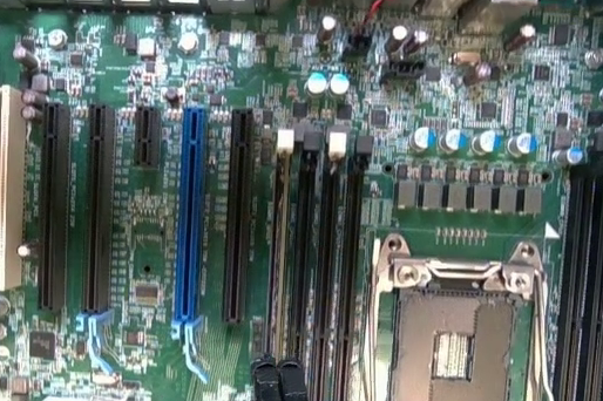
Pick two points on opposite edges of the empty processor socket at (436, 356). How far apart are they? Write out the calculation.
True size ≈ 4.8 cm
Endpoints: (397, 353), (508, 363)
Apparent size = √((508 - 397)² + (363 - 353)²) = 111 px
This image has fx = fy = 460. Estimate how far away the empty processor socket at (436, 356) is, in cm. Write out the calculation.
Depth = focal length × true size / apparent size = 460 × 4.8 / 111 = 19.9 cm
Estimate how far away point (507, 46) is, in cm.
19.0
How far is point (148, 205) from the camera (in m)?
0.205
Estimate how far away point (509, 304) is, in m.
0.195
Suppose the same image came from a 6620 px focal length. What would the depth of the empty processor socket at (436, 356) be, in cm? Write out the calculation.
Depth = focal length × true size / apparent size = 6620 × 4.8 / 111 = 286.3 cm
